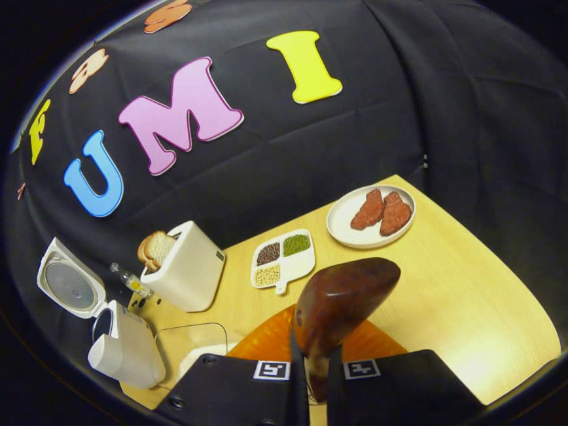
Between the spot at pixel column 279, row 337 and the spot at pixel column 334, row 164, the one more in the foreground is the spot at pixel column 279, row 337.
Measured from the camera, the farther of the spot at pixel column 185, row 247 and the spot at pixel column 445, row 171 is the spot at pixel column 445, row 171.
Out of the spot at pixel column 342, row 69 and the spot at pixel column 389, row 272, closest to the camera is the spot at pixel column 389, row 272.
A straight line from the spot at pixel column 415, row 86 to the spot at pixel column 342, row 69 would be 264 millimeters long.
